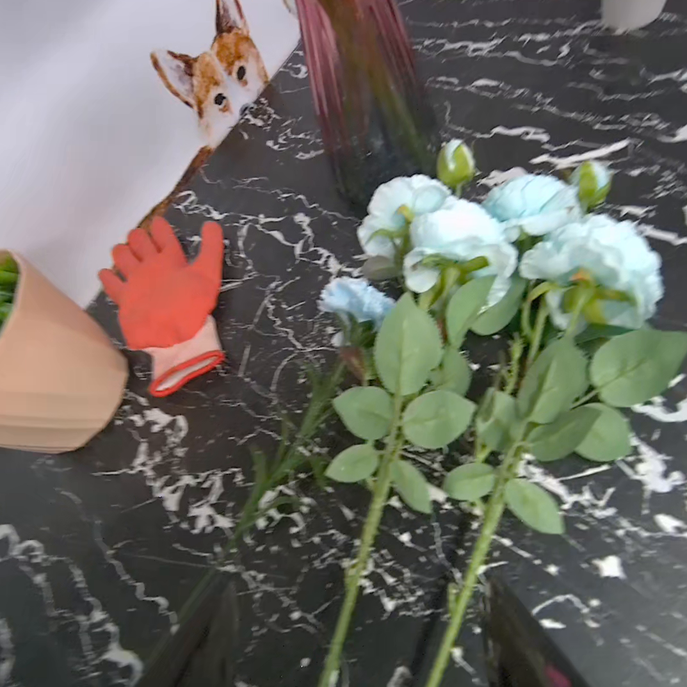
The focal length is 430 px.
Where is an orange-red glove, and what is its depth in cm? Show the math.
Location: (163, 292)
Edge pixels: (119, 323), (219, 282)
Size in pixels = sqrt((219 - 119)^2 + (323 - 282)^2) = 108 px
Real size ≈ 9.6 cm
Distance from the camera = focal length * real size / size in pixels = 430 * 9.6 / 108 = 38.2 cm
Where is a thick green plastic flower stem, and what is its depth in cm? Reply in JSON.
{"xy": [385, 473], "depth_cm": 25.0}
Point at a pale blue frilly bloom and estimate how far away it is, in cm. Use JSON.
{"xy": [602, 246], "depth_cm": 23.6}
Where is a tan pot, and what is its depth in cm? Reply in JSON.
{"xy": [39, 393], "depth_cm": 31.0}
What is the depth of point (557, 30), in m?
0.433
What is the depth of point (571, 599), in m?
0.233
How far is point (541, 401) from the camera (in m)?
0.240
